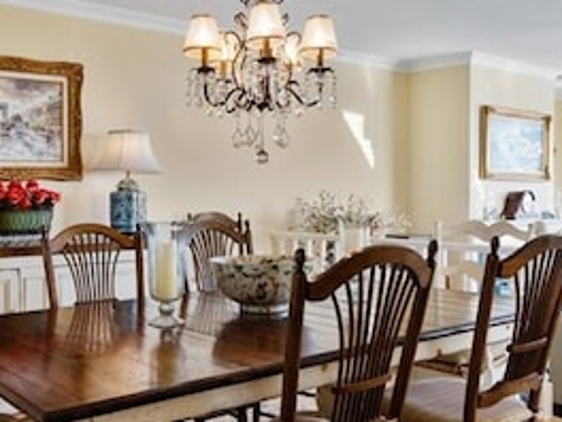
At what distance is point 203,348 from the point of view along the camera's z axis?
2048mm

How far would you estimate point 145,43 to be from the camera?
4.70 metres

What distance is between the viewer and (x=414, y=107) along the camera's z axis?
6.54 m

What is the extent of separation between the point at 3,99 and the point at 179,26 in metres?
1.36

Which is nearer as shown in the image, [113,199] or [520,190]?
[113,199]

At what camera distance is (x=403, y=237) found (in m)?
5.61

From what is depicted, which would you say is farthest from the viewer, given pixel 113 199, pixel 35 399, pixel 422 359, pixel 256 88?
pixel 113 199

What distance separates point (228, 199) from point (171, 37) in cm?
124

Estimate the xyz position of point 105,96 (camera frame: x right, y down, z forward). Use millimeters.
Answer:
(-1151, -743, 4495)

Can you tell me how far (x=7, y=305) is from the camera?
3.57 m

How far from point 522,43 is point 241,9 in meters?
2.47

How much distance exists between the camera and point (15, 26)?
408 cm

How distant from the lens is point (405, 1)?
442cm

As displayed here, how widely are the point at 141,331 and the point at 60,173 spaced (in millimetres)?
2258

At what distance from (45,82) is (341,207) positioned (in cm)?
271

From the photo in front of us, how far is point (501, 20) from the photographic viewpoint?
194 inches

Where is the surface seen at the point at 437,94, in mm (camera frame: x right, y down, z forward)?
(1372, -1034, 6328)

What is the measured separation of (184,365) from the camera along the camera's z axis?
73.0 inches

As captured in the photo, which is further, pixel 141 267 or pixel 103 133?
pixel 103 133

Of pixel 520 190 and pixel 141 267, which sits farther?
pixel 520 190

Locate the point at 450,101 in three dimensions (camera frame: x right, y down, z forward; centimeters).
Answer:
(146, -96, 623)

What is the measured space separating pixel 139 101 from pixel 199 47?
7.09 feet

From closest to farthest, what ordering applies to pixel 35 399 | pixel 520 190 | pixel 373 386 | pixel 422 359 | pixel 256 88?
pixel 35 399 < pixel 373 386 < pixel 422 359 < pixel 256 88 < pixel 520 190
